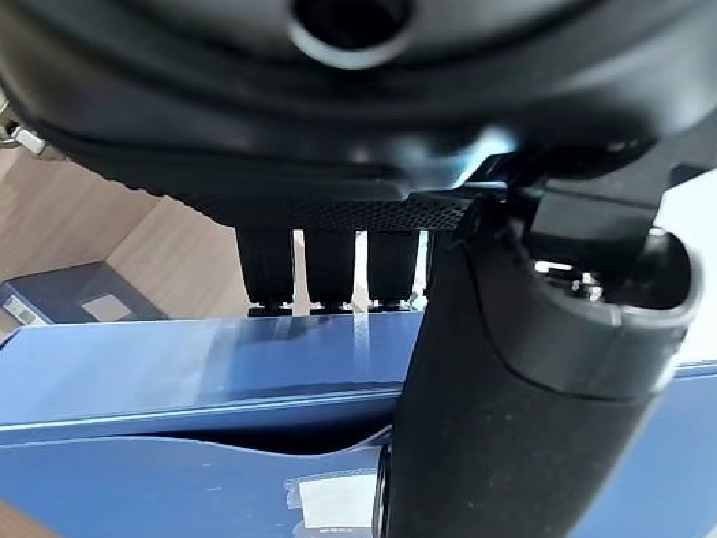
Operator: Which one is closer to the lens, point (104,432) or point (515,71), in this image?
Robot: point (515,71)
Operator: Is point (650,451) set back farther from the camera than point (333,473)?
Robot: yes
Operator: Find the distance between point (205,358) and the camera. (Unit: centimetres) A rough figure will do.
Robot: 12 cm
